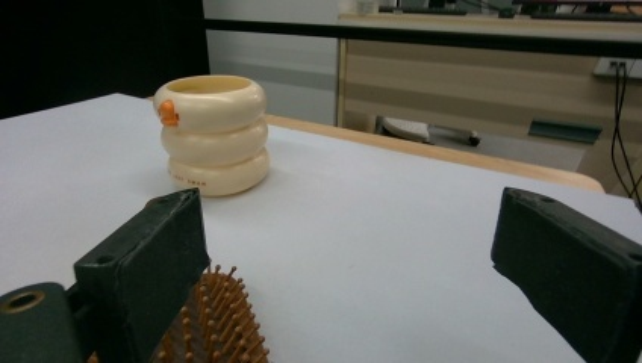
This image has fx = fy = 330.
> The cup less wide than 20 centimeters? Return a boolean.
true
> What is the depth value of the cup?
around 28.9 centimeters
